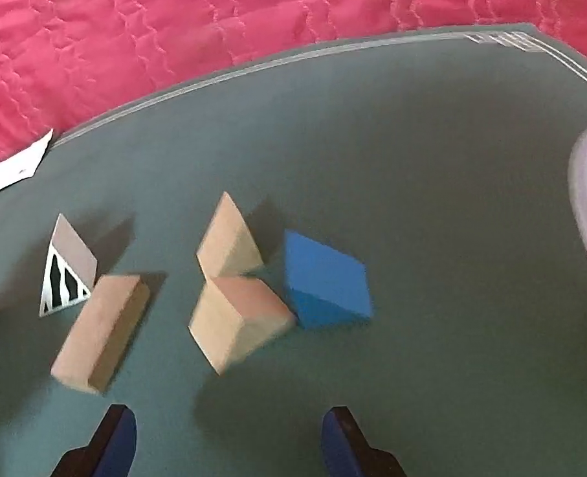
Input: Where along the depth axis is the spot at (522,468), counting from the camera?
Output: 9.5 centimeters
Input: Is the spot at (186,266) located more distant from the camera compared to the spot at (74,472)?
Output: yes
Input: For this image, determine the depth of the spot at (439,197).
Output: 19.4 centimeters
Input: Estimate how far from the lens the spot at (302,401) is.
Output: 13.2 centimeters
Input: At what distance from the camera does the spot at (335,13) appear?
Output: 40.7 centimeters
